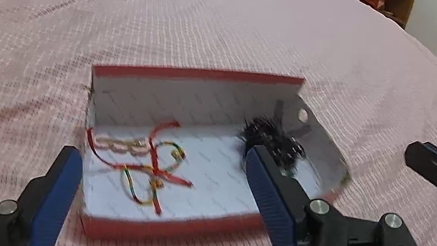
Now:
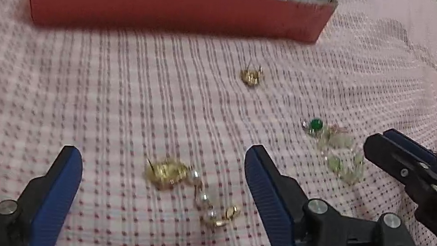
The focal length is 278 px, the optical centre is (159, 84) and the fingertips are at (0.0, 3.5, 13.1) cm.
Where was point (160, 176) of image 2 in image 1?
out of view
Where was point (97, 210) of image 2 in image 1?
out of view
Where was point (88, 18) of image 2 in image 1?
[134, 236]
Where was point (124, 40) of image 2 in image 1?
out of view
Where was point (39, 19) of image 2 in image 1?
[93, 240]
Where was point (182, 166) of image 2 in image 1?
out of view
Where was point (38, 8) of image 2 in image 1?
[91, 235]
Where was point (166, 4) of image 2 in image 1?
[199, 231]
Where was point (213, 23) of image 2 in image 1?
[239, 232]
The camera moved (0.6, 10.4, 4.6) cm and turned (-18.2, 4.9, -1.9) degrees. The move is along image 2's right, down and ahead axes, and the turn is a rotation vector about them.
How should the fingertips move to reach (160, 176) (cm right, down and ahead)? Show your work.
Same point in image 1: out of view, so can't triangulate
Depth ~ 13.3 cm
Right of the camera ~ 0.0 cm
Down from the camera ~ 4.6 cm
From the fingertips = (right, down, depth) - fingertips = (0.0, 4.6, 13.3) - (0.0, 3.5, 13.1) = (0.0, 1.1, 0.2) cm
Would the fingertips close on that exact spot? maybe
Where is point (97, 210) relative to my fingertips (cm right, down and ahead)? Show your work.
Same point in image 1: out of view, so can't triangulate
Depth ~ 11.6 cm
Right of the camera ~ -2.8 cm
Down from the camera ~ 5.8 cm
From the fingertips = (right, down, depth) - fingertips = (-2.8, 5.8, 11.6) - (0.0, 3.5, 13.1) = (-2.8, 2.3, -1.5) cm
Would the fingertips close on that exact spot? no
